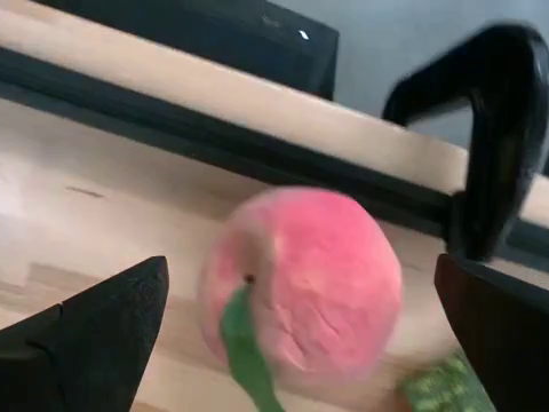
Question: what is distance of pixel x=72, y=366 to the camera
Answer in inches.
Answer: 2.5 inches

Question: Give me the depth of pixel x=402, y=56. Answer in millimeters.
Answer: 175 millimeters

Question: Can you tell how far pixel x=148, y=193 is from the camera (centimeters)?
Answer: 17.5 centimeters

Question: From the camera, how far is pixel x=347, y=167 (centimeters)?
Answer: 17.3 centimeters

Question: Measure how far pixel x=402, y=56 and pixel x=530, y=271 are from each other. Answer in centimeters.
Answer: 12.3 centimeters

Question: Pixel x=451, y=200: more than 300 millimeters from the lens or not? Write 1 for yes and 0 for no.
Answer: 0

